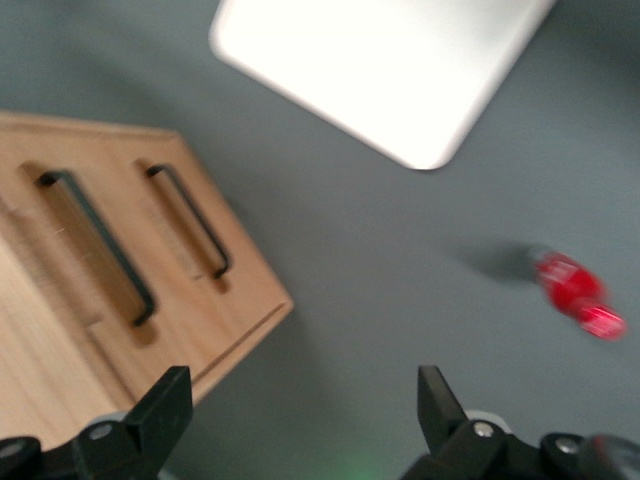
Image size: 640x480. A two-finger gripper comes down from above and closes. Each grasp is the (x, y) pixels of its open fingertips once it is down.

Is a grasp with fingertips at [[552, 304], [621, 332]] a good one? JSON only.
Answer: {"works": true}

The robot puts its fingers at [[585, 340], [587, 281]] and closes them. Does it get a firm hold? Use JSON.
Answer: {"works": true}

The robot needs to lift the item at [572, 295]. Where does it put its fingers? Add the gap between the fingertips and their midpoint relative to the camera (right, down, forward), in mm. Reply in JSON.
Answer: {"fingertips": [[563, 321], [617, 301]], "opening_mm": 51, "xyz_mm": [268, 72, 386]}

